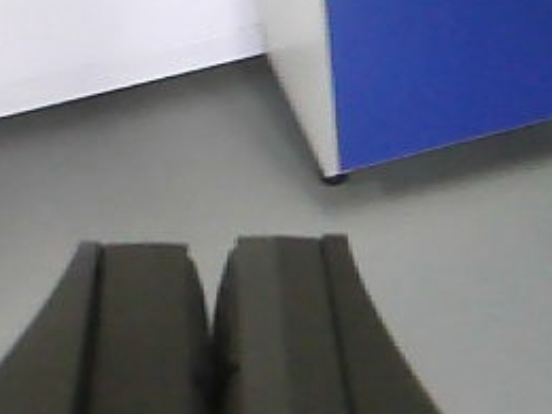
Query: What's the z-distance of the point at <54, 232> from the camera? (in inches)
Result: about 53.9 in
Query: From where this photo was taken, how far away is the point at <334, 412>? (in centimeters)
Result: about 9.0 cm
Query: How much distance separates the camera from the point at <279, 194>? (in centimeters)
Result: about 137.6 cm
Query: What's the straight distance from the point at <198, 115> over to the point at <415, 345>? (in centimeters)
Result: about 48.8 cm
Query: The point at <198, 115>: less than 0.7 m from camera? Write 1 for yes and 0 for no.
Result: 0
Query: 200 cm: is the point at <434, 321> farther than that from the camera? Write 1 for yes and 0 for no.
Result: 0
